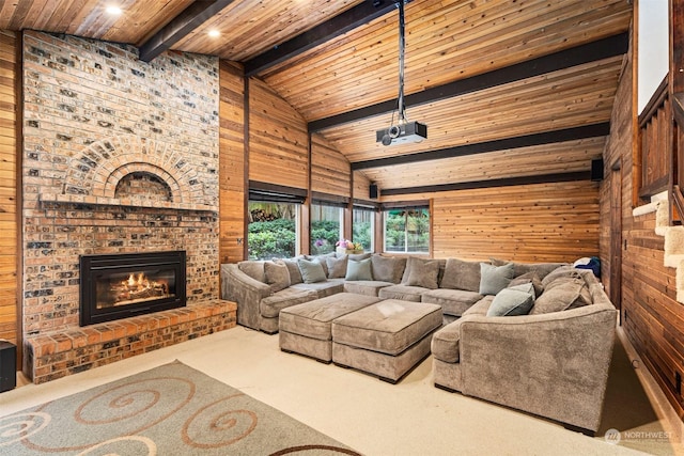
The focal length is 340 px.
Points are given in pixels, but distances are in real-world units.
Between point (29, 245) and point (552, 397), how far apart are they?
14.7 feet

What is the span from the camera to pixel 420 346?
10.4ft

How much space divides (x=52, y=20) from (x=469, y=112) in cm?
544

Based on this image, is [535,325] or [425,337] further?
[425,337]

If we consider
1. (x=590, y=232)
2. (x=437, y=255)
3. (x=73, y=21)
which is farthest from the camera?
(x=437, y=255)

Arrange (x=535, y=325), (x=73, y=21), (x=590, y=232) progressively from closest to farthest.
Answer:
(x=535, y=325) → (x=73, y=21) → (x=590, y=232)

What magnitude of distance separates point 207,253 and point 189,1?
295 cm

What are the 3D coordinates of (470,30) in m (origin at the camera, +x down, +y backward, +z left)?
(-2.37, -4.02, -1.54)

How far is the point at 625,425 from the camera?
7.17 ft

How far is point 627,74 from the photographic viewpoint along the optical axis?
391 centimetres

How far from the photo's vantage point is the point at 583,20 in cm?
365

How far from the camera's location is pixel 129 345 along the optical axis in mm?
3422

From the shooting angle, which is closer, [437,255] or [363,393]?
[363,393]

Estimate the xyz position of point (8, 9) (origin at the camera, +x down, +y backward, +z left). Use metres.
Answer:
(-1.80, -2.76, 2.75)

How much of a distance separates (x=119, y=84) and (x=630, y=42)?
5.63m

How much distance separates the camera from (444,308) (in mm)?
4398

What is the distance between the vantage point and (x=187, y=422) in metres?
2.23

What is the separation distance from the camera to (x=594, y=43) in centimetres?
386

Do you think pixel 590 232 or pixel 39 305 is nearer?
pixel 39 305

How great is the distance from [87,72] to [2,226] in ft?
5.72

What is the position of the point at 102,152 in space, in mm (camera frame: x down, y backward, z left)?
(-811, -3586, 2564)

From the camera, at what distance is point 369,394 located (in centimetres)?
263

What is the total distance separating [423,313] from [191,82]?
4166 millimetres
